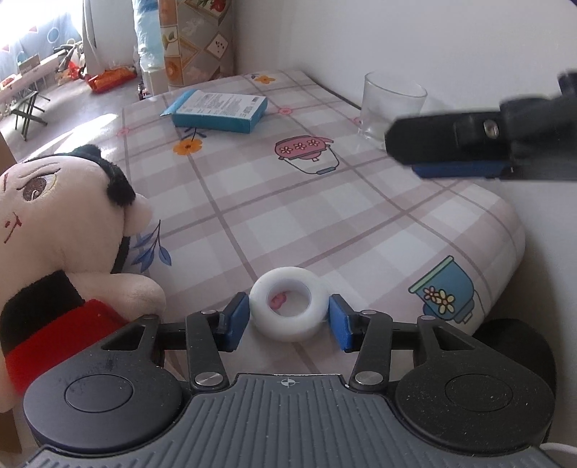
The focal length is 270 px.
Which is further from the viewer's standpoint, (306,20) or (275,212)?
(306,20)

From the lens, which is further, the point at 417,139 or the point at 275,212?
the point at 275,212

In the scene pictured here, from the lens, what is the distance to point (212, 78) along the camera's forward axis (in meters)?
0.632

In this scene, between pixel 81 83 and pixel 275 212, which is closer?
pixel 275 212

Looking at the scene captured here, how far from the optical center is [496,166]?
0.067m

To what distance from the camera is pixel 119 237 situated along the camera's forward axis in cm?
13.8

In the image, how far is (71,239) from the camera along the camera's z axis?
4.07 inches

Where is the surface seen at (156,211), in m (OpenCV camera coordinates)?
(-0.119, -0.024, 0.220)

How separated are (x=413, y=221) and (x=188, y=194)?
0.656 ft

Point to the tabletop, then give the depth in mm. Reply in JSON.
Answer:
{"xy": [361, 223], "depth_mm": 215}

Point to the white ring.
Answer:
(287,309)

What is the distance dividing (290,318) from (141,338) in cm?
8.3

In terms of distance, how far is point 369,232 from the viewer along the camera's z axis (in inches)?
8.21

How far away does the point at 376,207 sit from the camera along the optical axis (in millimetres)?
227

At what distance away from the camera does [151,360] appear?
2.62 inches

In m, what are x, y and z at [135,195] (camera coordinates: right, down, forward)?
(-0.098, -0.027, 0.151)

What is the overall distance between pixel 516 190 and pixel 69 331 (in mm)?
382

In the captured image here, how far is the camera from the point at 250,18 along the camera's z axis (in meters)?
0.510

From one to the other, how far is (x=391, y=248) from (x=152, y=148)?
11.12 inches
